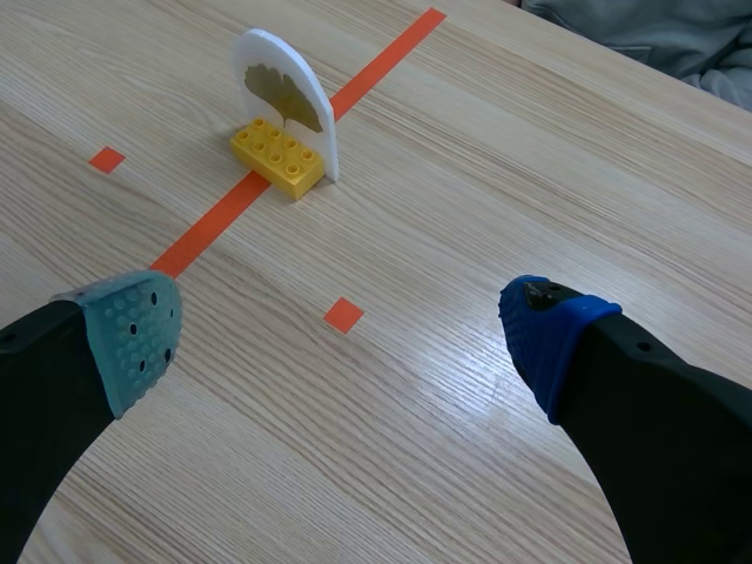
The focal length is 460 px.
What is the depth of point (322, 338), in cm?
29.6
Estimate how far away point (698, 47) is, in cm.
58.8
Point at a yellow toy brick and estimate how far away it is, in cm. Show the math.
Location: (270, 152)
Opposite edges: (241, 131), (315, 183)
Apparent span = √((315 − 241)² + (183 − 131)²) = 90 px
Real span ≈ 6.8 cm
Depth = focal length × real span ÷ apparent span = 460 × 6.8 ÷ 90 = 34.8 cm
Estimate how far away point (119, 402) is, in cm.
9.9
